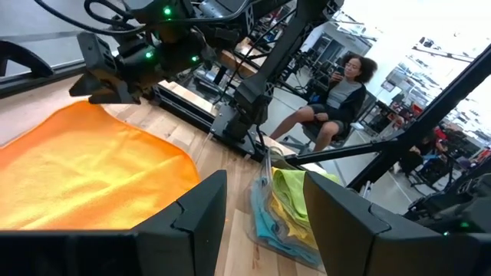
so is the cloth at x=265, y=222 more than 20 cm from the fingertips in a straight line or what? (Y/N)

Y.

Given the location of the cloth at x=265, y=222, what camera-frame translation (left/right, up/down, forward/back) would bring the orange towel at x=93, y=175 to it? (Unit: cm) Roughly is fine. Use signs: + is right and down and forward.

[+25, +9, +7]

